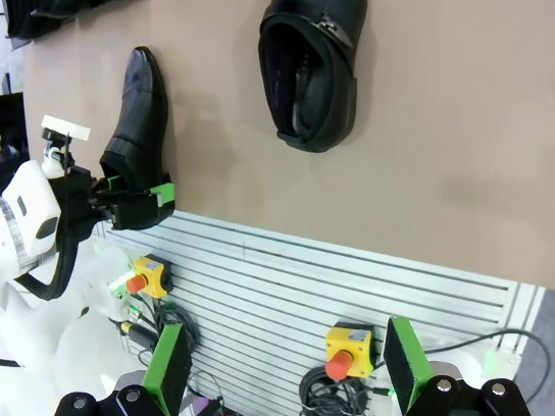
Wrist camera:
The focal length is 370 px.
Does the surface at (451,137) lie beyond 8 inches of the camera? Yep.
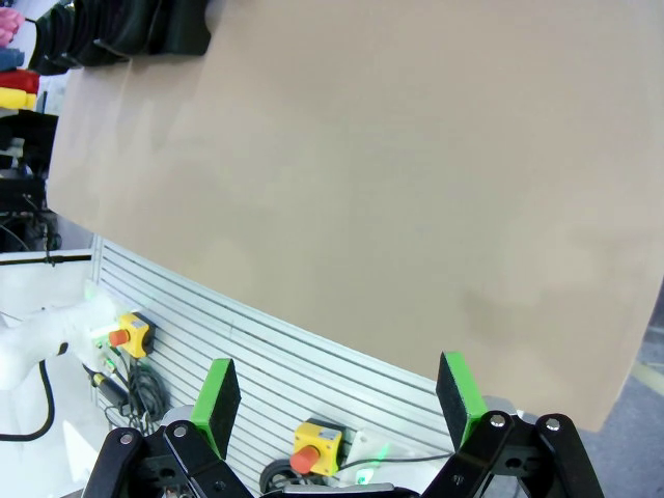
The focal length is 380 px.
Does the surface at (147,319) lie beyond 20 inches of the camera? Yep.
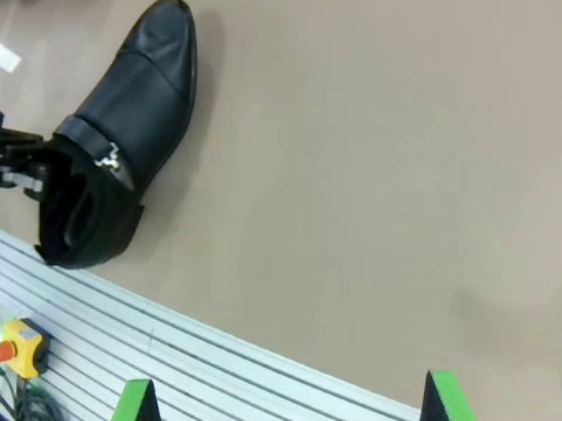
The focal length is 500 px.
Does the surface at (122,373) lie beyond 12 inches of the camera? Yep.
